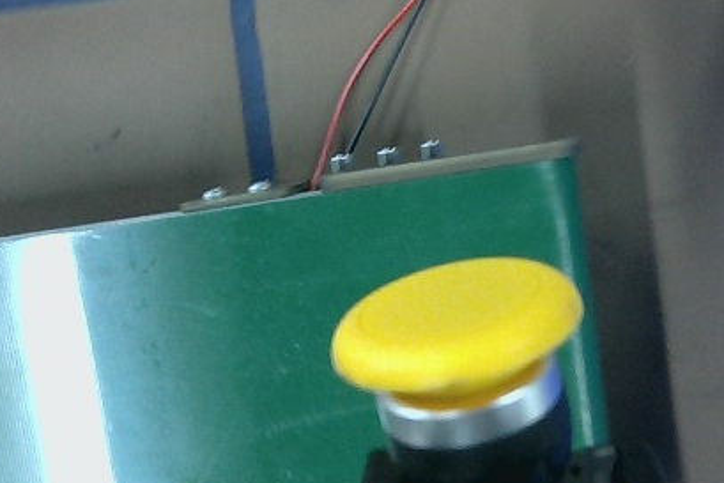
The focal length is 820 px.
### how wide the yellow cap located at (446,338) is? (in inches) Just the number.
1.7

